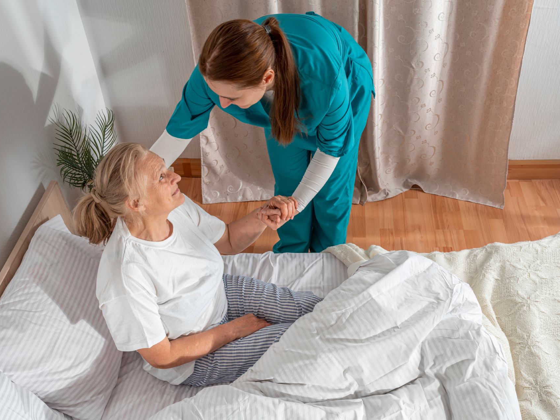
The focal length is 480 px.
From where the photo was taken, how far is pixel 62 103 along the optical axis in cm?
194

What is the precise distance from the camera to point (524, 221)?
2.44m

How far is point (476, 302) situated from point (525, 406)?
287mm

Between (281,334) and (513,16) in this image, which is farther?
(513,16)

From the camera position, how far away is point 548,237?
1594 mm

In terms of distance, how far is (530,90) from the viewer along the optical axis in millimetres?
2365

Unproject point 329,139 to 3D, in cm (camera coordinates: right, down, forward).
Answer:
(16, -23, 156)

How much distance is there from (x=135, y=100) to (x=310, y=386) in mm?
1844

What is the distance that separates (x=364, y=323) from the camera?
1229mm

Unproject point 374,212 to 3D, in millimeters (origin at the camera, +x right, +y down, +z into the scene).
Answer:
(501, 16, 2554)

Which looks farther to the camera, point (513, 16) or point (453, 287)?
point (513, 16)

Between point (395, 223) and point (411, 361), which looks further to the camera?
point (395, 223)

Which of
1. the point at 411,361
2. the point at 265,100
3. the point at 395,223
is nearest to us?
the point at 411,361

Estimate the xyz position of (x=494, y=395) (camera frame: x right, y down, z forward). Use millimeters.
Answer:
(490, 422, 1093)

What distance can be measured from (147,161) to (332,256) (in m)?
0.77

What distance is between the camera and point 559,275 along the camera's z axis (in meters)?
1.44

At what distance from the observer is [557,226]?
240 centimetres

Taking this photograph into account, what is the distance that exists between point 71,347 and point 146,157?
1.80 feet

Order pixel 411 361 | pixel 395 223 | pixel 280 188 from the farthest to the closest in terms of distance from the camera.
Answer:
1. pixel 395 223
2. pixel 280 188
3. pixel 411 361

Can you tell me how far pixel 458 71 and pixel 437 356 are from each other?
1585 mm

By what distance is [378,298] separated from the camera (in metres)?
1.27

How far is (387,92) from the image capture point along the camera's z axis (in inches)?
93.8

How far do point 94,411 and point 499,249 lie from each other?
4.28ft
